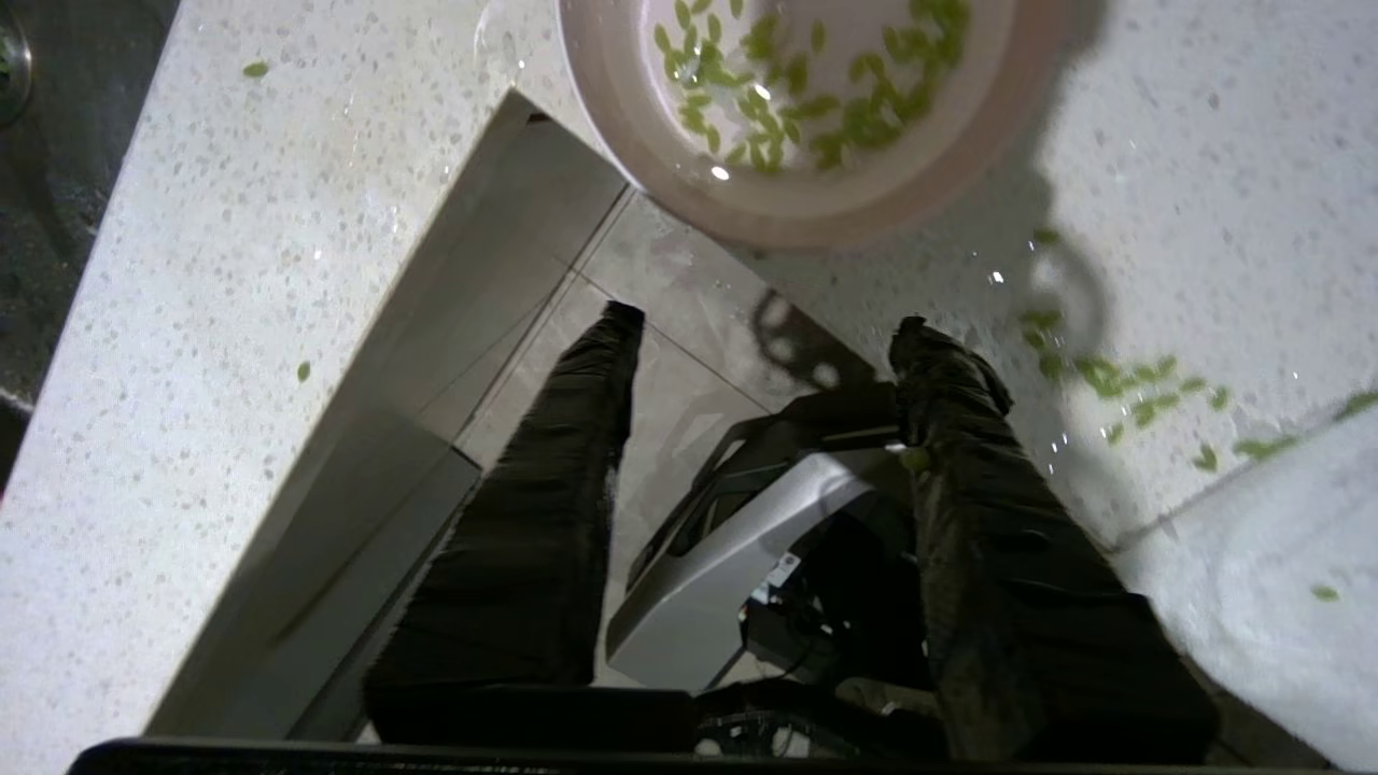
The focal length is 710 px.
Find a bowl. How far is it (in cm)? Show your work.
Location: (801, 120)
Edges: (591, 124), (1018, 124)
Size in pixels = 1018 - 591 = 427 px
True size ~ 14.2 cm
Distance from the camera = focal length * true size / size in pixels = 710 * 14.2 / 427 = 23.6 cm
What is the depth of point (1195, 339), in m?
0.24
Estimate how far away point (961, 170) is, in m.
0.23
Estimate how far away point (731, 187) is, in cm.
25.0
